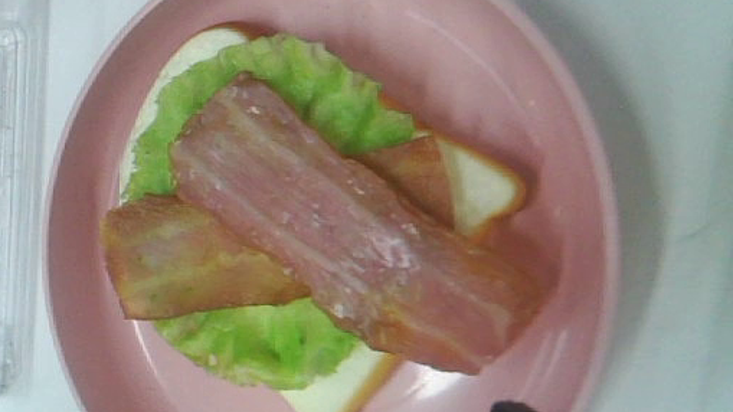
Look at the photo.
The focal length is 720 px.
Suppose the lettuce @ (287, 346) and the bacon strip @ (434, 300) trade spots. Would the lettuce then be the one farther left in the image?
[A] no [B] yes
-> [A] no
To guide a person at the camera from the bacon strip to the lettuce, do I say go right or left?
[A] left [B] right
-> [A] left
